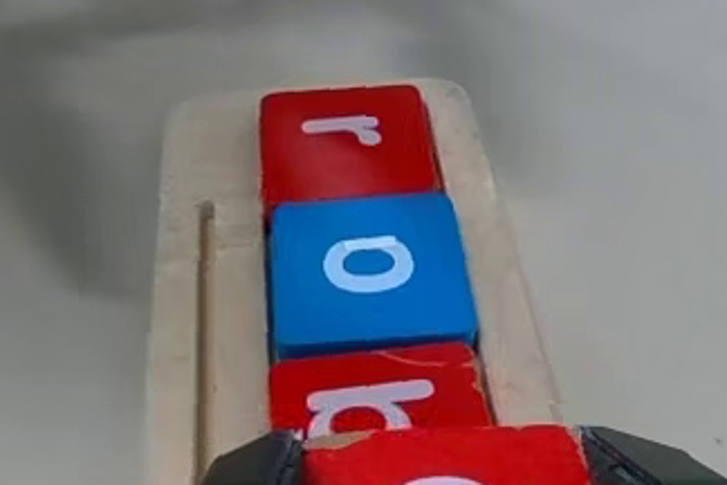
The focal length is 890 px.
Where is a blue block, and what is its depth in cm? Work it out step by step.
Position in the image: (369, 272)
Edge pixels: (270, 282), (465, 265)
Apparent size = √((465 - 270)² + (282 - 265)²) = 196 px
Actual size ≈ 2.9 cm
Distance from the camera = focal length × actual size / apparent size = 890 × 2.9 / 196 = 13.2 cm
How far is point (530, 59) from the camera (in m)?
0.191
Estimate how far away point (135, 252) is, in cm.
15.6
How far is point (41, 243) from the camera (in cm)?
15.9
